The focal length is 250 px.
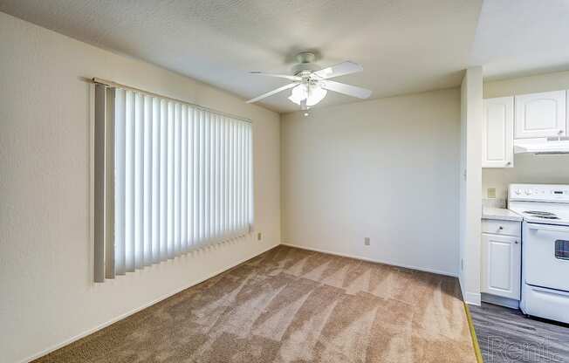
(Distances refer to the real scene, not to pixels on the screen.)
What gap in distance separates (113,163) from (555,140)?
169 inches

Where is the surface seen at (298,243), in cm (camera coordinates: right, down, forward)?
(26, 114, 455)

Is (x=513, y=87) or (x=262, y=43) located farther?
(x=513, y=87)

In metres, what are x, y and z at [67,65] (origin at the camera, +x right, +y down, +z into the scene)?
(-1.74, -0.93, 2.00)

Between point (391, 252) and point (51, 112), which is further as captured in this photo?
point (391, 252)

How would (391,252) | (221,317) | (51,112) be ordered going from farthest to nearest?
(391,252)
(221,317)
(51,112)

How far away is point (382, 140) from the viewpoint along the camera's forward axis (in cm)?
375

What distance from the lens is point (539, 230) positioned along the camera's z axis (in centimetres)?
229

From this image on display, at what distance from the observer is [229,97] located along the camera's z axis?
3512mm

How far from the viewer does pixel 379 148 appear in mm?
3777

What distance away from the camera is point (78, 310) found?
6.75ft

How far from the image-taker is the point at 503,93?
2906 millimetres

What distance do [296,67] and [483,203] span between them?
9.21 ft

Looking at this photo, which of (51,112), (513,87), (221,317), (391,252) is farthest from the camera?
(391,252)

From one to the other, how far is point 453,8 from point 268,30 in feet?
4.12

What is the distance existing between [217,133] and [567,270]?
3807 mm

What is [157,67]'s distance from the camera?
2.61 metres

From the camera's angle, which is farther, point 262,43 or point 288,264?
point 288,264

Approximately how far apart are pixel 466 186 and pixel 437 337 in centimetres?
150

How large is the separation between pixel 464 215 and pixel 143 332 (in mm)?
3346

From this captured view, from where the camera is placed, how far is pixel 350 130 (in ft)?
13.1

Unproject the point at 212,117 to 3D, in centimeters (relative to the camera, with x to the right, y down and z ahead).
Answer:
(-92, -82, 318)

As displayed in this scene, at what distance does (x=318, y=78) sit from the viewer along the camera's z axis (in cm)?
216
